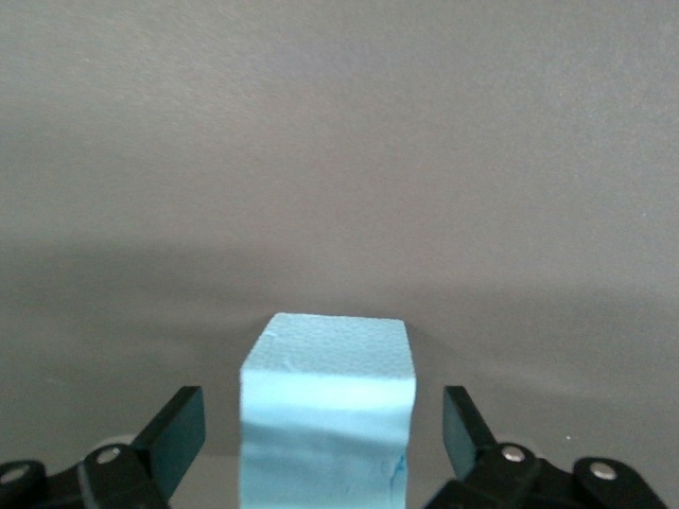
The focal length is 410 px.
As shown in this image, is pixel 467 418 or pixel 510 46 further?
pixel 510 46

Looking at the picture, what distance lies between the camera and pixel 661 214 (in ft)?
0.568

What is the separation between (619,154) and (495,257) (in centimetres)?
6.5

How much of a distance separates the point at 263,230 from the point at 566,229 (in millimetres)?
131

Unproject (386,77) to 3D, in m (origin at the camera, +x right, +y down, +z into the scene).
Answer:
(0.018, -0.074, 0.169)

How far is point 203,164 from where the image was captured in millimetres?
178

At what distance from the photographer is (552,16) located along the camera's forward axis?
0.162 meters

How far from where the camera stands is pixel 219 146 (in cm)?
17.6

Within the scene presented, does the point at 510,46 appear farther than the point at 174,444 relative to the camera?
Yes

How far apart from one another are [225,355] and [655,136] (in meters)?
0.209

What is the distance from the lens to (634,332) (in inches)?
7.16

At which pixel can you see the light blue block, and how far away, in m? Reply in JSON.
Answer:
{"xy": [325, 419], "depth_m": 0.132}

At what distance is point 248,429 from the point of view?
13.5 cm

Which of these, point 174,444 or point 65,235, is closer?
point 174,444

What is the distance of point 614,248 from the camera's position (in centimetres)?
17.6

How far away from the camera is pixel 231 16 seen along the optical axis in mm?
167

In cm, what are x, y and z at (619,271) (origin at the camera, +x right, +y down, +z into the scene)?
(12.1, 0.7, 17.8)

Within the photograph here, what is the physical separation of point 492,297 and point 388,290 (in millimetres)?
46
